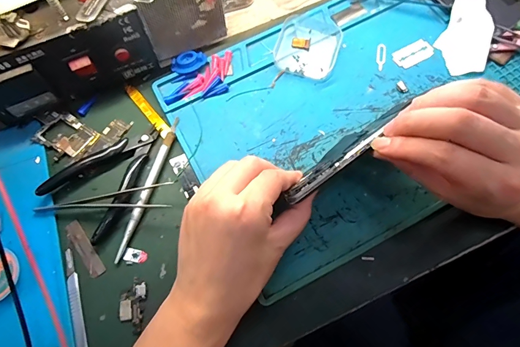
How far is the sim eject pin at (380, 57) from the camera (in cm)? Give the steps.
Edges: (382, 43), (379, 71)
Real size parallel to the image plane ≈ 2.9 cm
Apparent size = √((382 − 379)² + (71 − 43)²) = 28 px
Focal length ≈ 350 px
Depth = focal length × real size / apparent size = 350 × 2.9 / 28 = 36.2 cm
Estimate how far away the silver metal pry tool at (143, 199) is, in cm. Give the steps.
Edges: (178, 117), (115, 264)
Real size parallel to the image plane ≈ 14.6 cm
Apparent size = √((178 − 115)² + (264 − 117)²) = 160 px
Depth = focal length × real size / apparent size = 350 × 14.6 / 160 = 31.9 cm
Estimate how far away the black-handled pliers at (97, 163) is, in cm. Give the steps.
Edges: (35, 194), (155, 130)
Real size parallel to the image plane ≈ 12.6 cm
Apparent size = √((155 − 35)² + (194 − 130)²) = 136 px
Depth = focal length × real size / apparent size = 350 × 12.6 / 136 = 32.4 cm
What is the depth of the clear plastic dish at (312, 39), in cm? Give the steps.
Edges: (318, 7), (318, 80)
Real size parallel to the image plane ≈ 7.7 cm
Apparent size = 80 − 7 = 73 px
Depth = focal length × real size / apparent size = 350 × 7.7 / 73 = 36.9 cm
